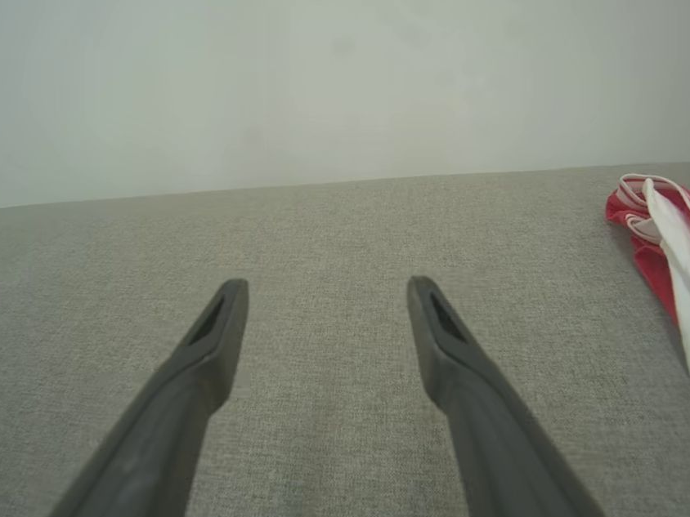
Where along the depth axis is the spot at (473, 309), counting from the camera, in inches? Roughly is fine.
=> 9 in
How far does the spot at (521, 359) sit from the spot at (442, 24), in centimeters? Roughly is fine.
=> 42 cm
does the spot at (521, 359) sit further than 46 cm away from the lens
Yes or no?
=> no
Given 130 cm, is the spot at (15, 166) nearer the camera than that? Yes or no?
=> yes
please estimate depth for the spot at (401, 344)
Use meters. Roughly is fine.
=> 0.21 m
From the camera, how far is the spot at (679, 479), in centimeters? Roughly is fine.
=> 15 cm
